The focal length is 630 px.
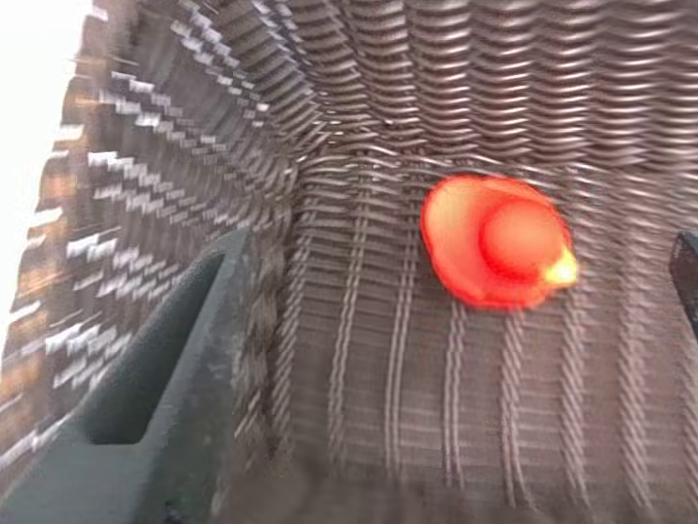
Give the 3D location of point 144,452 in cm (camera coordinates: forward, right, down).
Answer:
(7.7, -2.4, 2.3)

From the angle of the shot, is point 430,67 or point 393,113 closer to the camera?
point 430,67

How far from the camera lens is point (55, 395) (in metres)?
0.164

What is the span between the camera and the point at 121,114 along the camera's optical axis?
0.589 ft

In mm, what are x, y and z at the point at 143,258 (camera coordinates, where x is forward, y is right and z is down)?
(191, -59, -1)

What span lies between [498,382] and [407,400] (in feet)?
0.115

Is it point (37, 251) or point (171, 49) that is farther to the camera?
point (171, 49)

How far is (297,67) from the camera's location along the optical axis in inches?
8.83

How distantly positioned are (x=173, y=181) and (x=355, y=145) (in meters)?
0.086

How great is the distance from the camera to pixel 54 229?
167mm

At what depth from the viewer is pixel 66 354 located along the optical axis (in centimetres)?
16.7

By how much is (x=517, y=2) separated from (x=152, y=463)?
15.7cm

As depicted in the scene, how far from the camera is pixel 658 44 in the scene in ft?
0.581

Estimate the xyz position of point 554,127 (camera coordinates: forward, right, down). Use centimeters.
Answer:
(22.7, 7.6, -5.0)

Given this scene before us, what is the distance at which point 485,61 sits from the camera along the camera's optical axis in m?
0.202

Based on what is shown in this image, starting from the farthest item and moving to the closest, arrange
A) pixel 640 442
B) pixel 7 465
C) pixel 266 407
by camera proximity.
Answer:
pixel 266 407 > pixel 640 442 > pixel 7 465

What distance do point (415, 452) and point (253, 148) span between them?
0.127m

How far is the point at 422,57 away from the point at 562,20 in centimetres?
4.8

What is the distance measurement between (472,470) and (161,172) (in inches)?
5.82

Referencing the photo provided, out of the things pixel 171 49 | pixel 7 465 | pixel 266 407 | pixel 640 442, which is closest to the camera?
pixel 7 465

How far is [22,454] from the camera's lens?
0.522ft

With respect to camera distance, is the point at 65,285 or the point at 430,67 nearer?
the point at 65,285

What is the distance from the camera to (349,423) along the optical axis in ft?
0.788
